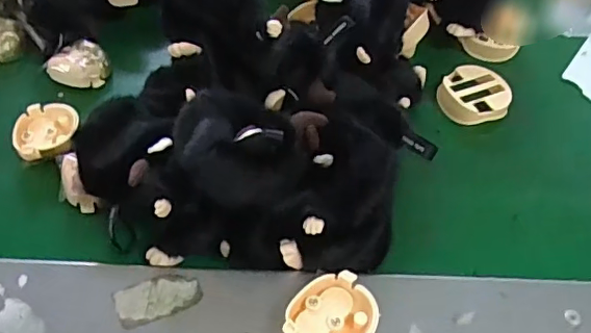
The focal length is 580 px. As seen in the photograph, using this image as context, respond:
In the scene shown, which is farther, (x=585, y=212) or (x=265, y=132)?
(x=585, y=212)

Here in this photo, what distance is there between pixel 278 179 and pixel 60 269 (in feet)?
0.462

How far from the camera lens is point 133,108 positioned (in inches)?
15.69

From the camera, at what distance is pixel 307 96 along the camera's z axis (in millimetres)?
413

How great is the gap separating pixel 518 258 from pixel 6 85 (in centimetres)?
42.0

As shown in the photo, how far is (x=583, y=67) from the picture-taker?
1.734ft

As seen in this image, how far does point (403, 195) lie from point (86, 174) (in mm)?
218

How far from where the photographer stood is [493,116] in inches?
18.25

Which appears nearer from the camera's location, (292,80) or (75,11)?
(292,80)

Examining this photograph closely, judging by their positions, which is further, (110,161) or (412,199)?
(412,199)

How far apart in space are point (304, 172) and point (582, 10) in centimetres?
37.9

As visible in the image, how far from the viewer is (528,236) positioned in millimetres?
408

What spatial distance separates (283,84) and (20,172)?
0.204m

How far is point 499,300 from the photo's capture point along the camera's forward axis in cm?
34.8

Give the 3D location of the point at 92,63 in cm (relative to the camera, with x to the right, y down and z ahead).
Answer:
(-16.8, -8.5, 47.7)

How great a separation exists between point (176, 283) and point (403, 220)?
163 mm

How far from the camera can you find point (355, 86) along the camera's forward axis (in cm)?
41.5

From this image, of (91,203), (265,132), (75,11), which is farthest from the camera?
(75,11)

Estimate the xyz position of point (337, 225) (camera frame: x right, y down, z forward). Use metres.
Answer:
(0.026, 0.036, 0.350)

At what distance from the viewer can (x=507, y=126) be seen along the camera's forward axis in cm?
47.0

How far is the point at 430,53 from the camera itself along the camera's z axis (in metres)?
0.530

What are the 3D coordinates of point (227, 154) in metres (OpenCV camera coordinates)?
(-0.039, -0.007, 0.331)

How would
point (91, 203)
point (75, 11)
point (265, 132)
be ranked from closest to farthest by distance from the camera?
1. point (265, 132)
2. point (91, 203)
3. point (75, 11)
